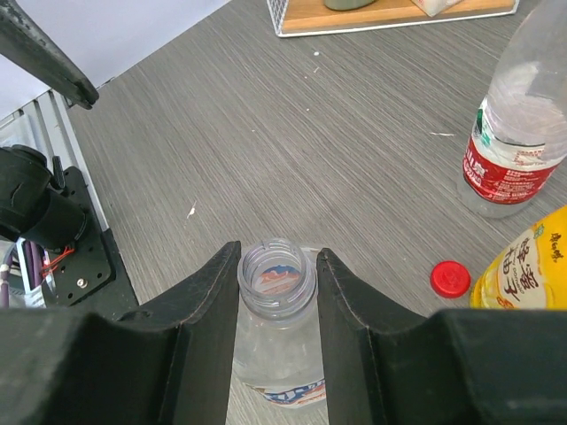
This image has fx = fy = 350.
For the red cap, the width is 3.4 centimeters.
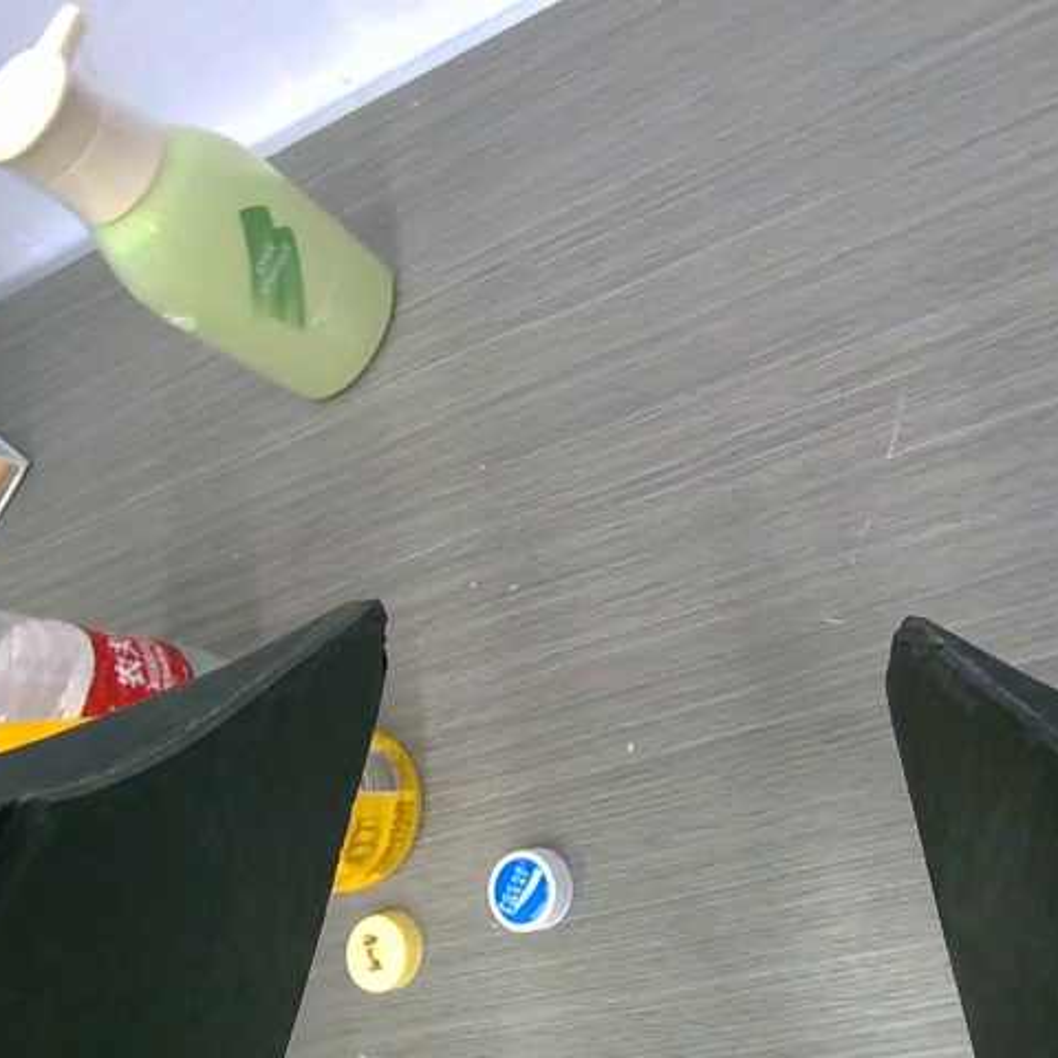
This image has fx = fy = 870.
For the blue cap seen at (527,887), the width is 3.4 centimeters.
